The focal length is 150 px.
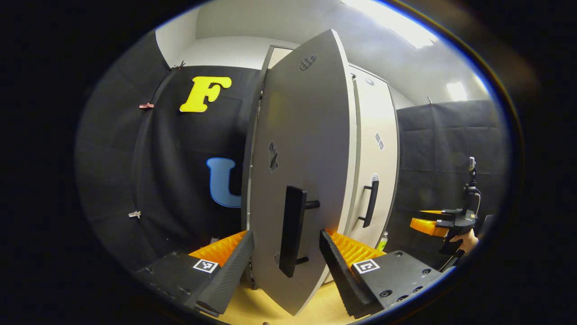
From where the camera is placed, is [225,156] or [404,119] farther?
[404,119]

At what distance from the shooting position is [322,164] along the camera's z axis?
0.540 feet

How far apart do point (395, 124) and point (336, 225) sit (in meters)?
0.527

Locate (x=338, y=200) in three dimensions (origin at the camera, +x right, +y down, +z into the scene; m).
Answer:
(0.053, 0.042, 0.140)

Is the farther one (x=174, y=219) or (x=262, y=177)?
(x=174, y=219)

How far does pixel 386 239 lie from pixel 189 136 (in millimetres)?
1383

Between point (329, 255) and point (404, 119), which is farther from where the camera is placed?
point (404, 119)

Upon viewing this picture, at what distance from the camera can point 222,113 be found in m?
0.758

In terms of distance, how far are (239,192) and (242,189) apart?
0.527m

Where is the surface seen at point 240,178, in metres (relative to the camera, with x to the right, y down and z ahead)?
(-0.279, 0.090, 0.817)

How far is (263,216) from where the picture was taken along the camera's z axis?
0.929 feet

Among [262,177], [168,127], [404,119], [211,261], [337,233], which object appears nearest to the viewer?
[211,261]

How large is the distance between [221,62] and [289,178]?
1.130 meters

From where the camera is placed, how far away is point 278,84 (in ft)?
0.922

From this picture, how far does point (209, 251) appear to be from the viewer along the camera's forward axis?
8.2 centimetres

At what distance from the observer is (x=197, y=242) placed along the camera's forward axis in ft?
2.269

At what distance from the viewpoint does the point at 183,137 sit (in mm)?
660

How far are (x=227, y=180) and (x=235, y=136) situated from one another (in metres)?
0.302

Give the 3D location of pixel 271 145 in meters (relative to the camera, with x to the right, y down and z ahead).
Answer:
(-0.031, -0.042, 0.275)

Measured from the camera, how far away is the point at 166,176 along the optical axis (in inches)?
24.18

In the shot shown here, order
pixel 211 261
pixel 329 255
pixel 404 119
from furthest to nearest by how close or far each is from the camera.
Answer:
pixel 404 119 → pixel 329 255 → pixel 211 261

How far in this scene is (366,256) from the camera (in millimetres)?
73

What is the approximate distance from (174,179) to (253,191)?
25.62 inches
